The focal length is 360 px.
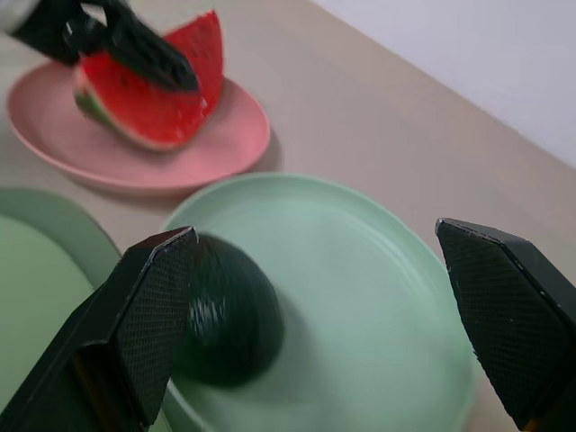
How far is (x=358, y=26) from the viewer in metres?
0.655

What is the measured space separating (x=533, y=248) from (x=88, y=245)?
21.1cm

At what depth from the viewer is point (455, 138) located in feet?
1.486

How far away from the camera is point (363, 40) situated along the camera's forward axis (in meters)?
0.637

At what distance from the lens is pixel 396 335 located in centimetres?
21.6

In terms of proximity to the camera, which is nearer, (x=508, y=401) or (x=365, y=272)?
(x=508, y=401)

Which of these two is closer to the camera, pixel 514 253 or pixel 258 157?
pixel 514 253

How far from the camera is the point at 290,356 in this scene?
0.189 meters

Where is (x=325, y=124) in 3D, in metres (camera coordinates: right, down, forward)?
(0.045, -0.098, 0.381)

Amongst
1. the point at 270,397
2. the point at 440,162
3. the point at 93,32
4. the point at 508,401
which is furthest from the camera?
the point at 440,162

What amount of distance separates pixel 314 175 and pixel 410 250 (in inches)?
4.13

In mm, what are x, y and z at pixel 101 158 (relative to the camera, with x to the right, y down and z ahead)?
(-132, -41, 255)

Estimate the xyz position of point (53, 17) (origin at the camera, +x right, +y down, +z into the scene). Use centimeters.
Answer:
(-13.7, -11.9, 21.0)

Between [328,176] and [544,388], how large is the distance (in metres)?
0.262

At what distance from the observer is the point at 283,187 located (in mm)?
267

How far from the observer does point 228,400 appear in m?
0.160

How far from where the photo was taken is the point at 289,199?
26.9 cm

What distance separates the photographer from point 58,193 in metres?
0.227

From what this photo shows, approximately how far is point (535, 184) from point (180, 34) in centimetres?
42.4

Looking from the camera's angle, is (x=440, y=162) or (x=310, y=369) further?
(x=440, y=162)

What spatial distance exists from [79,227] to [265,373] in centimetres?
13.9

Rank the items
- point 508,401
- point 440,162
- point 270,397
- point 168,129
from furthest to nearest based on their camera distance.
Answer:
1. point 440,162
2. point 168,129
3. point 270,397
4. point 508,401

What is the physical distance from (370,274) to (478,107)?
0.452 m
